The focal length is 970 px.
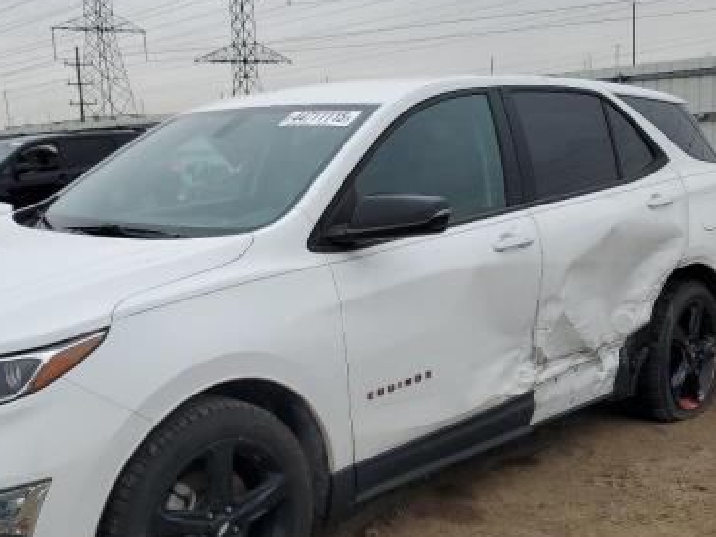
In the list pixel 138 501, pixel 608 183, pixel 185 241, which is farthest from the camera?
pixel 608 183

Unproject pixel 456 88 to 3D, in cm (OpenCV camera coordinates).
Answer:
(38, -71, 400)

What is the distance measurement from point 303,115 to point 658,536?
2.09 meters

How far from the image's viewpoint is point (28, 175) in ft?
41.8

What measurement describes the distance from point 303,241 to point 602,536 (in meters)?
1.66

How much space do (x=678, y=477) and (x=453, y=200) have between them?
1.66m

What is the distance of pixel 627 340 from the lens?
183 inches

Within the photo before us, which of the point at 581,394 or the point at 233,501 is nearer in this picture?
the point at 233,501

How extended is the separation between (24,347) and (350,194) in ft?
4.34

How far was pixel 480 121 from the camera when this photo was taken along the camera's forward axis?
4.06 meters

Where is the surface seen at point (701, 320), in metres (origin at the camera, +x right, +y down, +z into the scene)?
(1.74, 0.28, 5.17)

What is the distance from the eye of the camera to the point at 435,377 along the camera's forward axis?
3.54 metres

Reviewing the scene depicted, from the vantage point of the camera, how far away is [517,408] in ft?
12.9

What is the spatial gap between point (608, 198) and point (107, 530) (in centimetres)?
282

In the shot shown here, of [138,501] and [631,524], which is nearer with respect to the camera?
[138,501]

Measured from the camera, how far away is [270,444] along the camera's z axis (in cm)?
293

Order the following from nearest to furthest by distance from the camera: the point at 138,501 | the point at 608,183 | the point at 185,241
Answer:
the point at 138,501
the point at 185,241
the point at 608,183

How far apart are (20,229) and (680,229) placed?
3.10 metres

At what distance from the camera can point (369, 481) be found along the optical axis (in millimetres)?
3340

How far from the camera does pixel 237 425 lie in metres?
2.83

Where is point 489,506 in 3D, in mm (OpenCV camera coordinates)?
(540, 981, 4014)

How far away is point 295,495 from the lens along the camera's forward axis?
3035mm
